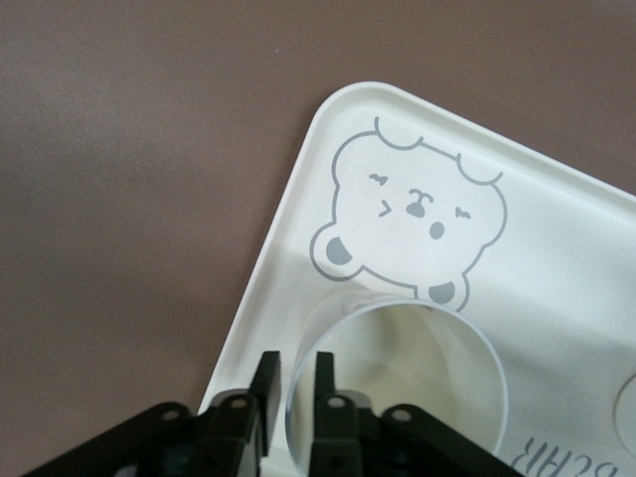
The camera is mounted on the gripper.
**Give me the range from the camera to the point at (418, 241). Give it in cm. A rough figure will do.**
21 centimeters

**The point at (586, 333) from the cup near (417, 377), distance, in cm? A rough figure will do.**
11 centimeters

**How far off is the point at (603, 329) from whoever took this picture, in cm? A rough figure will do.**
22 centimeters

**Based on this photo, what's the distance between the point at (190, 59) and the point at (34, 145), in cm? A rough figure will do.**
9 centimeters

**what is distance of the cup near (417, 377) to the camera
Give it in cm. A rough figure will do.**
19 centimeters

**From where this photo was taken, how far away is the point at (34, 145), in cm? A rough figure will do.**
19 centimeters

**What's the camera's distance to the point at (190, 59), in cm? A rough figure will do.**
20 centimeters

**The point at (573, 69) — depth, in cm? A rough figure will do.**
22 centimeters

